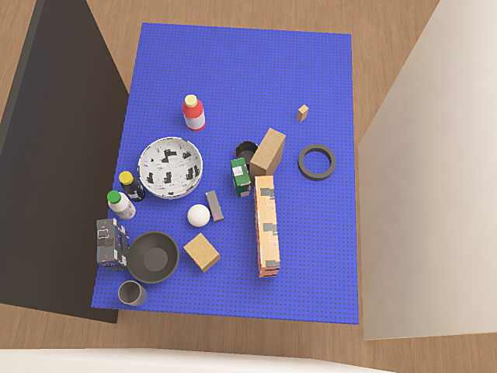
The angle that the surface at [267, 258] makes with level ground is 0 deg.
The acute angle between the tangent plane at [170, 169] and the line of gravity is 90 deg.
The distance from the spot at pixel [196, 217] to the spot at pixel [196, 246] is 75 mm.
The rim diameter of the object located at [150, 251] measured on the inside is 120 mm.
